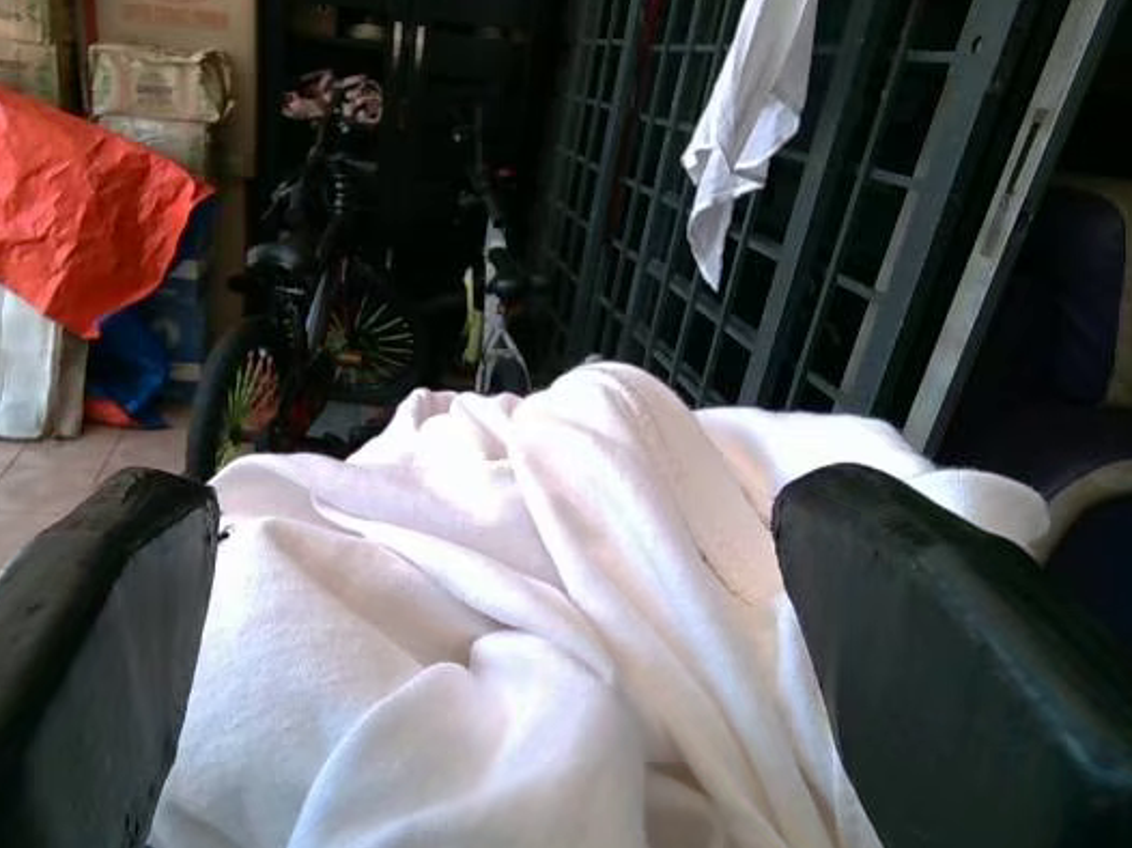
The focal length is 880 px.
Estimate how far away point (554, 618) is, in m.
0.149
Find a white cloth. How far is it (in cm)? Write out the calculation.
Position in the image: (752, 117)
Edge pixels: (714, 90), (798, 122)
Size in the image = √((798 − 714)² + (122 − 90)²) = 90 px
Physical size ≈ 10.9 cm
Depth = focal length × physical size ÷ size in the image = 880 × 10.9 ÷ 90 = 106.6 cm
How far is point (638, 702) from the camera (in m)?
0.140
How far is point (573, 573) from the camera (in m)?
0.168
